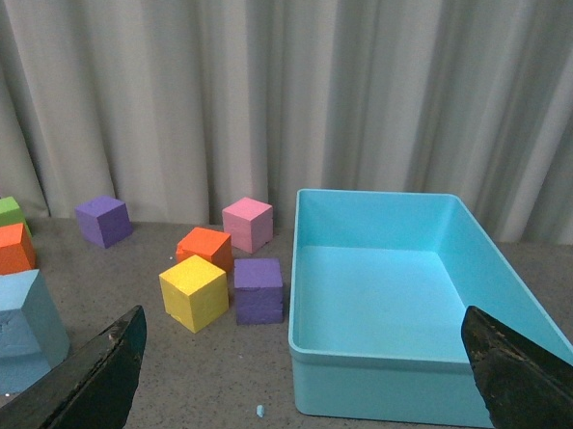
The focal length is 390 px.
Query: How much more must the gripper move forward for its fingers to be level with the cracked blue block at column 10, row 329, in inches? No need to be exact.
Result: The gripper's remaining advance to be level with the cracked blue block at column 10, row 329 is 7 in.
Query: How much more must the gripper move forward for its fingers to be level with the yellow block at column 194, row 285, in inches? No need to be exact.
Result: The gripper's remaining advance to be level with the yellow block at column 194, row 285 is 11 in.
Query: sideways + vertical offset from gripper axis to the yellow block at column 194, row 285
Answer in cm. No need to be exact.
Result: The alignment correction needed for the yellow block at column 194, row 285 in the tool frame is 9 cm left and 21 cm down.
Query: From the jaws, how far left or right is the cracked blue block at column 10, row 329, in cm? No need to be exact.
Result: The off-center distance of the cracked blue block at column 10, row 329 from the gripper centerline is 25 cm left.
